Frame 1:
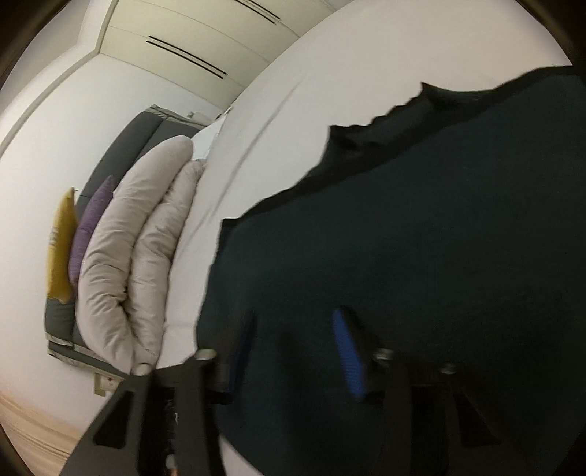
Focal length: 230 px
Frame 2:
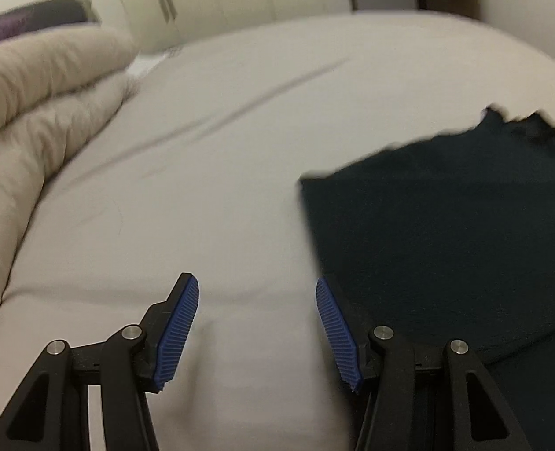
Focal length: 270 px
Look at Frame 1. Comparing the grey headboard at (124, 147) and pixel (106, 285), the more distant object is the grey headboard at (124, 147).
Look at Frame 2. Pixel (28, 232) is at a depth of 26.7 cm.
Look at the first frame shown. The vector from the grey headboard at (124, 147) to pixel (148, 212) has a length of 113.1 cm.
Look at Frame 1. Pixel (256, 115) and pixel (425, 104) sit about 54.7 cm from each other.
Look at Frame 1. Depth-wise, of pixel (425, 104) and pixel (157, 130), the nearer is pixel (425, 104).
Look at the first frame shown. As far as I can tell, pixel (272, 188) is 27.9 cm from the camera.
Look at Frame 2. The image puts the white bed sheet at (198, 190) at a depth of 24.9 cm.
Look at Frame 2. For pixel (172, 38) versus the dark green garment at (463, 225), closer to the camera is the dark green garment at (463, 225).
